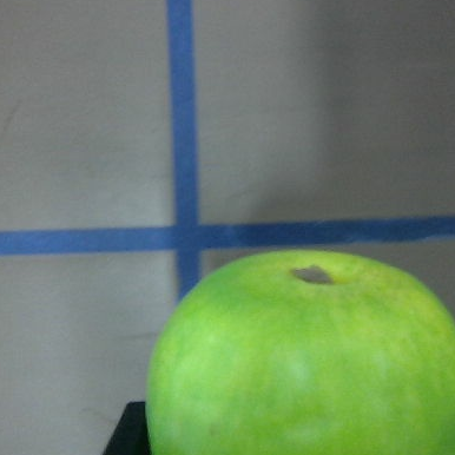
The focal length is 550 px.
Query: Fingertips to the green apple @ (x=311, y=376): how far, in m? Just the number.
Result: 0.041
